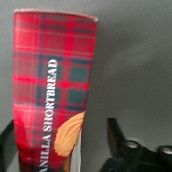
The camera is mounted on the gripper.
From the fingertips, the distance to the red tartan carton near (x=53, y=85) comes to 3.3in.
